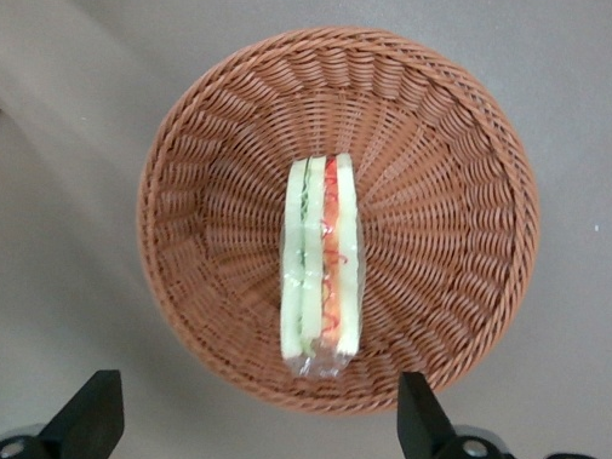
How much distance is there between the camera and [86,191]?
16.36 inches

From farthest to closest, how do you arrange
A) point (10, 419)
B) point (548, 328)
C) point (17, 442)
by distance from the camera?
point (10, 419) > point (548, 328) > point (17, 442)

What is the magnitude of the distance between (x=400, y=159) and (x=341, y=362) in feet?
0.535

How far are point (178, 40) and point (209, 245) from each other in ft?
0.555

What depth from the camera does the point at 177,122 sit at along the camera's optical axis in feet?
1.097

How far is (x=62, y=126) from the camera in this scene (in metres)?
0.403

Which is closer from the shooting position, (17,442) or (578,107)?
(17,442)

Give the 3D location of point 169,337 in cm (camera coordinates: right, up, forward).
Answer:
(-13.0, -10.2, 44.2)

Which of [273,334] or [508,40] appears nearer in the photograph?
[508,40]

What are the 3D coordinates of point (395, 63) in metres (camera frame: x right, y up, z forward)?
(0.060, 0.112, 0.317)

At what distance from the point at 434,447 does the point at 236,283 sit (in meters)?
0.307

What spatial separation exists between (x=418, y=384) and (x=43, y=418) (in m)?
0.484

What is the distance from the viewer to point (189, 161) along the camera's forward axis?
367mm

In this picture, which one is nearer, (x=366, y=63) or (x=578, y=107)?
(x=366, y=63)

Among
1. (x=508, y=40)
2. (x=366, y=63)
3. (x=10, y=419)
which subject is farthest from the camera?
(x=10, y=419)

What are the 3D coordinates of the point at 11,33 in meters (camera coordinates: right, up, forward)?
(-0.248, 0.165, 0.389)

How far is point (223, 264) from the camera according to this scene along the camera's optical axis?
404 millimetres

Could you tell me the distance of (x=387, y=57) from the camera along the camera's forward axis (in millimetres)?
315

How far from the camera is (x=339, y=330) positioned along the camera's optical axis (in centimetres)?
28.9

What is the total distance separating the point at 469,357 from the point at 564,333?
0.107 meters

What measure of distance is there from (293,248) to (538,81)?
0.224 m

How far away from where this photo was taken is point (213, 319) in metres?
0.395

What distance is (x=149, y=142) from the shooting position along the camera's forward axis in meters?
0.398
